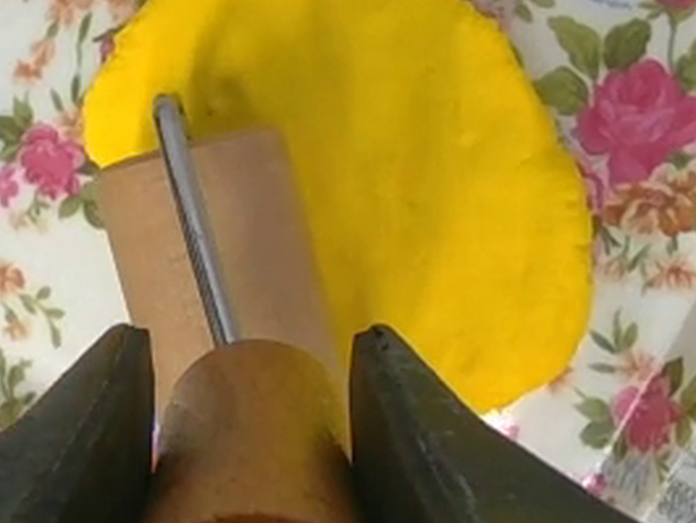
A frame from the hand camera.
Give me the depth of pixel (348,169). Tell me briefly.
The camera sees pixel (348,169) at a depth of 0.246 meters.
What is the depth value of pixel (676,519)? Tell me briefly.
Looking through the camera, pixel (676,519) is about 0.265 meters away.
Work out how far pixel (539,140) is from the camera's viewpoint. Tell me briefly.
The camera is separated from pixel (539,140) by 0.240 meters.
Range to pixel (48,180)? Tell me briefly.
The scene depth at pixel (48,180) is 0.273 meters.
Estimate the distance between the camera and pixel (403,219). Tell me briefly.
The camera is separated from pixel (403,219) by 0.247 meters.
Looking at this photo, what's the depth of pixel (80,69)? Tell me briefly.
Pixel (80,69) sits 0.264 meters from the camera.
What depth would a depth sensor at the camera report for pixel (555,90)? Tell me briefly.
The range from the camera to pixel (555,90) is 0.244 meters.
